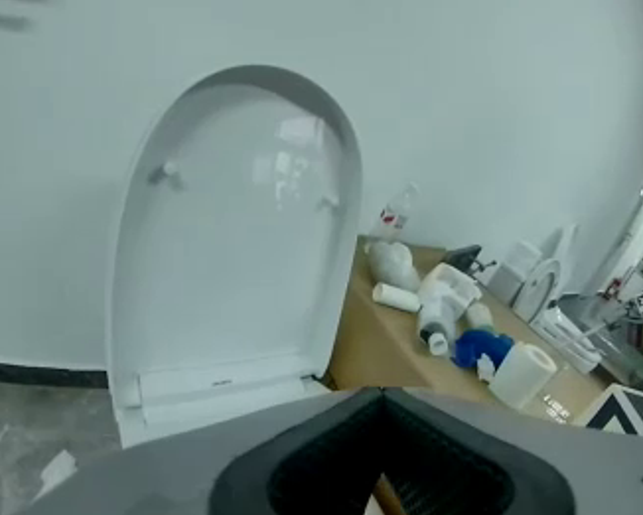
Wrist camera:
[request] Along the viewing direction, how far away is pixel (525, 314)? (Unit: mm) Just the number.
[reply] 1038
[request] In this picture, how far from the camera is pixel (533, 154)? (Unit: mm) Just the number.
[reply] 945
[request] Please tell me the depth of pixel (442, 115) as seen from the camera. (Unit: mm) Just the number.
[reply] 724
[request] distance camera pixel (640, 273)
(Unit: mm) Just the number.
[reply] 3001
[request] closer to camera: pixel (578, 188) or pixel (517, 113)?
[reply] pixel (517, 113)
